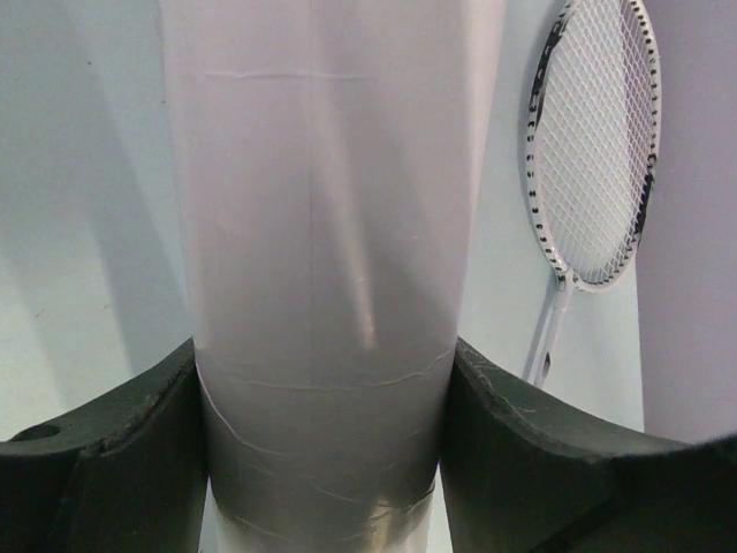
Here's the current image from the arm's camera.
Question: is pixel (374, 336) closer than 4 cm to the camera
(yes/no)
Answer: no

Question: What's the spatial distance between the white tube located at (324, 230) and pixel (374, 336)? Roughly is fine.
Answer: 2 cm or so.

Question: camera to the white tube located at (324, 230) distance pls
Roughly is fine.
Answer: About 8 cm.

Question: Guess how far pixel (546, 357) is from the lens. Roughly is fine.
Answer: I'd say 35 cm.

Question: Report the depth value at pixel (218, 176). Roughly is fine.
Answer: Pixel (218, 176) sits about 8 cm away.

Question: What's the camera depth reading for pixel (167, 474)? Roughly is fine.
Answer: Roughly 8 cm.

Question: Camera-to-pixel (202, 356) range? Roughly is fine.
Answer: 10 cm from the camera.

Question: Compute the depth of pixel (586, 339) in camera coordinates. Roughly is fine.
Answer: It's roughly 39 cm from the lens.

